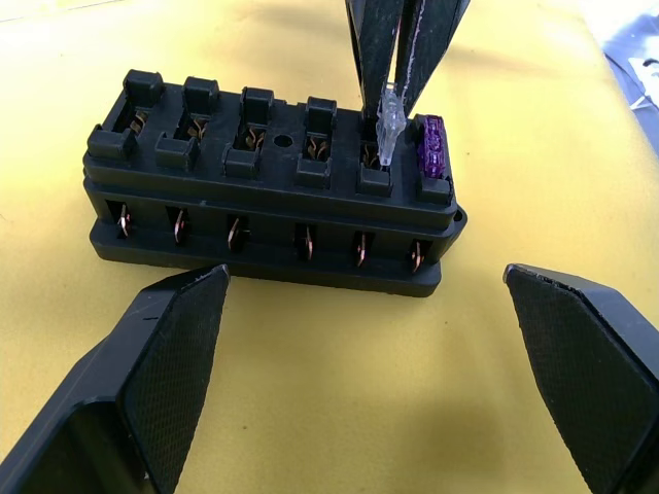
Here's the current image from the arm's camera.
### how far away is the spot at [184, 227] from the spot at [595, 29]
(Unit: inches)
10.0 in.

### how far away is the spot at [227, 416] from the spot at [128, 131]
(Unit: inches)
2.7 in.

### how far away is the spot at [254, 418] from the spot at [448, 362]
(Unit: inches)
2.0 in.

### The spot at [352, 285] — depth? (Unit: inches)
4.3 in.

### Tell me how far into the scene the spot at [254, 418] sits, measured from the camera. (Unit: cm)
9.1 cm.

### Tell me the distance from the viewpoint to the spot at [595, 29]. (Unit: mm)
225 mm.

